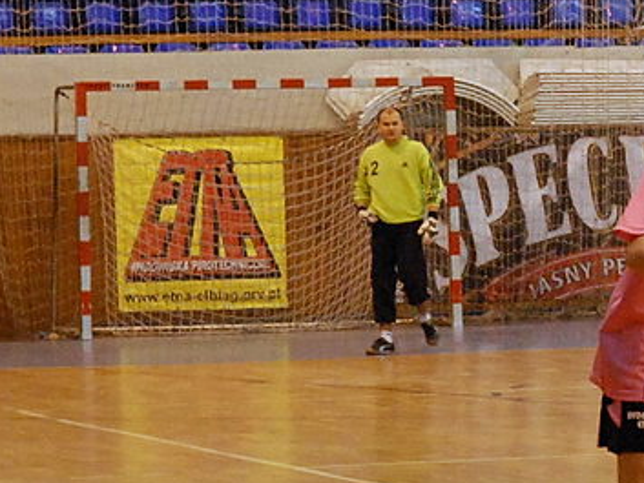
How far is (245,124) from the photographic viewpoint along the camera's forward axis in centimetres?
2378

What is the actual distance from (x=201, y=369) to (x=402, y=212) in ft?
8.11

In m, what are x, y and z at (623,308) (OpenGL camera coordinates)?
(0.80, -0.18, -6.07)

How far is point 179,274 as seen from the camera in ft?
77.2

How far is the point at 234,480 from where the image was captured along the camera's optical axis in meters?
11.3

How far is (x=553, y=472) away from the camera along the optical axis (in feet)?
37.4

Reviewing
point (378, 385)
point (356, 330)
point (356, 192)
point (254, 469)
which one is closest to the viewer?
point (254, 469)

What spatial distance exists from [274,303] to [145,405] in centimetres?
852

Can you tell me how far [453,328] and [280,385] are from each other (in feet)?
20.3

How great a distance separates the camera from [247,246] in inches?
933

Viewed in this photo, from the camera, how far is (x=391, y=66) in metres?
23.9

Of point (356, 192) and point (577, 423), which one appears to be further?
point (356, 192)

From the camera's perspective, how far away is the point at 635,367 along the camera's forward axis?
6006mm

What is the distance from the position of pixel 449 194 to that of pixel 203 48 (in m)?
3.66

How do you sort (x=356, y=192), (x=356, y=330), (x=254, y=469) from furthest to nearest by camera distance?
(x=356, y=330), (x=356, y=192), (x=254, y=469)

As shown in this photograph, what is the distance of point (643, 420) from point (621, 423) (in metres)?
0.07

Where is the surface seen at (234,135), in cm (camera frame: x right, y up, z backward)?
(-89, 108, -2359)

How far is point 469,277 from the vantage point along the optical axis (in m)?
24.4

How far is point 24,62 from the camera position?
2305 cm

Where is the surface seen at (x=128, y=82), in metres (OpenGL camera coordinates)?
(-1.84, 1.51, -22.03)

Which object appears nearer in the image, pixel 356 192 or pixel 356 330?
pixel 356 192

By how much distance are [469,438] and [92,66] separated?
11.1m

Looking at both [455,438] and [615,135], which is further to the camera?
[615,135]
